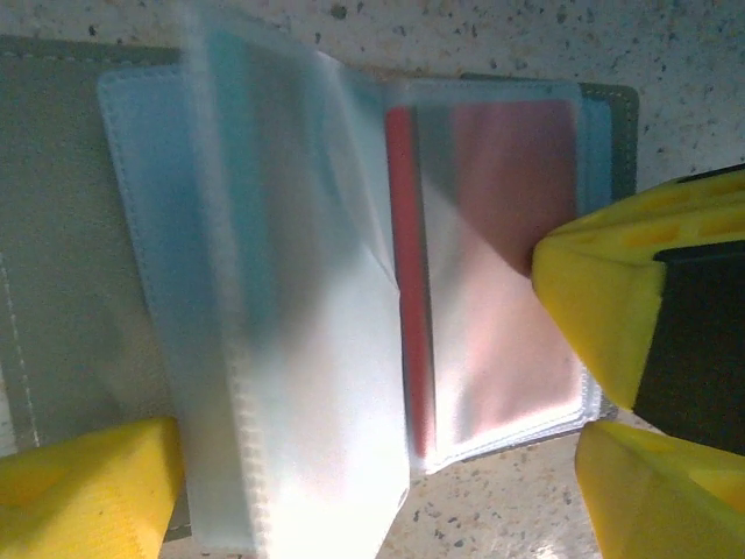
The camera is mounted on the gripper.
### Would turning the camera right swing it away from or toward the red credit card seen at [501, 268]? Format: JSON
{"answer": "toward"}

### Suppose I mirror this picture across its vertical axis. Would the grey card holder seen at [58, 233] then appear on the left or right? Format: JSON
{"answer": "right"}

